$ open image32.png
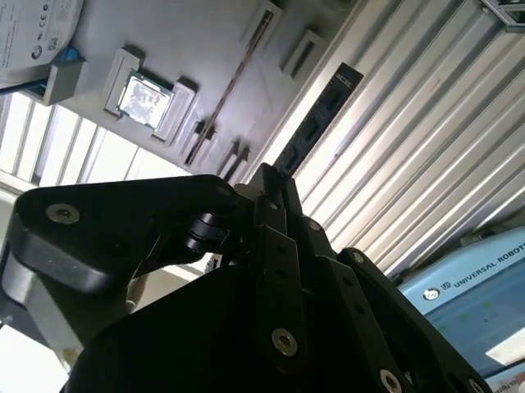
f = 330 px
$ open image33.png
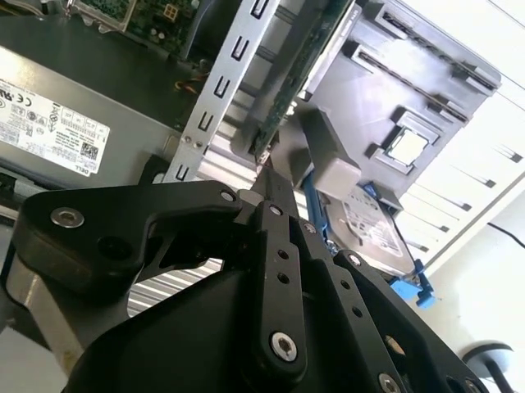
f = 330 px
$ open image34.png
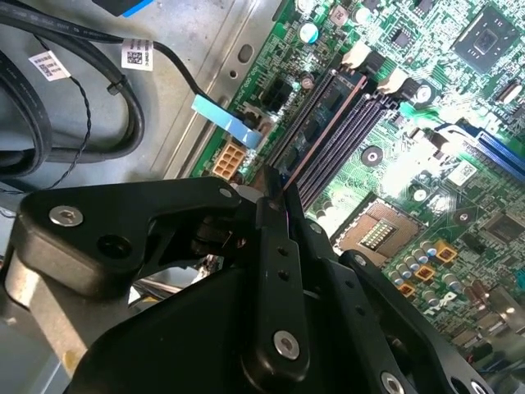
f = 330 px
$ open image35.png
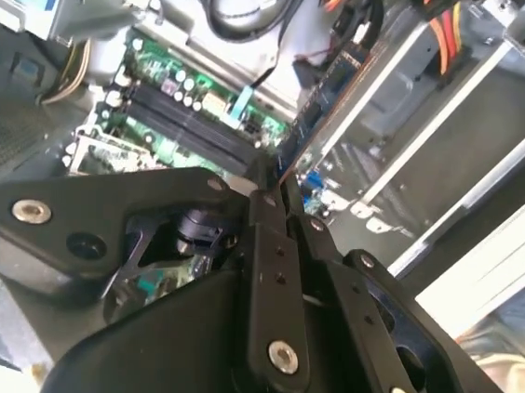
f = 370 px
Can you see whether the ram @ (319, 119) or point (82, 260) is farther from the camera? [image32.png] The ram @ (319, 119) is farther.
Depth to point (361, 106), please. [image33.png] Looks like 342 mm.
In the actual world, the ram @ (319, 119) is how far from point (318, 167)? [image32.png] Approximately 178 mm.
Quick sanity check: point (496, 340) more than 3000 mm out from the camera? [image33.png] No.
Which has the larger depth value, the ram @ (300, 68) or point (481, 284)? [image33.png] That's point (481, 284).
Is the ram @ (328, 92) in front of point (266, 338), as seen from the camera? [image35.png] No.
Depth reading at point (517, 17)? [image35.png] Close to 153 mm.
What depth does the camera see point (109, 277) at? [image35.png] Roughly 68 mm.
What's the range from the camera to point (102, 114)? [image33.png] I'd say 200 mm.
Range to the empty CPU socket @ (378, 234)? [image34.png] 202 mm, roughly.
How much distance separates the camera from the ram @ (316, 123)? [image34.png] 162 mm from the camera.
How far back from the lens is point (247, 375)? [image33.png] It's about 59 mm away.
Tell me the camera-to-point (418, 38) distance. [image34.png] About 148 mm.
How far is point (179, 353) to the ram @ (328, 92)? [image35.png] approx 104 mm
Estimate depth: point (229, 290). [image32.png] 79 mm from the camera.
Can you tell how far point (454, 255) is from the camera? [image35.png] I'd say 219 mm.
